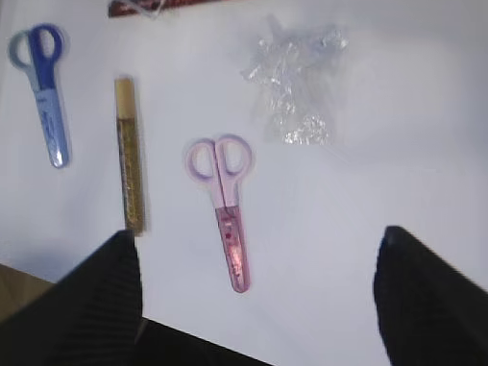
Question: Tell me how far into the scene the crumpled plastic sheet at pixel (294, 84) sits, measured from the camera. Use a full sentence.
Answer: Seen from the camera, the crumpled plastic sheet at pixel (294, 84) lies at a depth of 13.7 in.

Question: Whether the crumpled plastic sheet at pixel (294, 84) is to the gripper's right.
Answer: Yes

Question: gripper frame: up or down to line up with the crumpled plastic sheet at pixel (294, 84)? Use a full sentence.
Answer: To aim directly at the crumpled plastic sheet at pixel (294, 84), the end effector must shift, in its own frame, down.

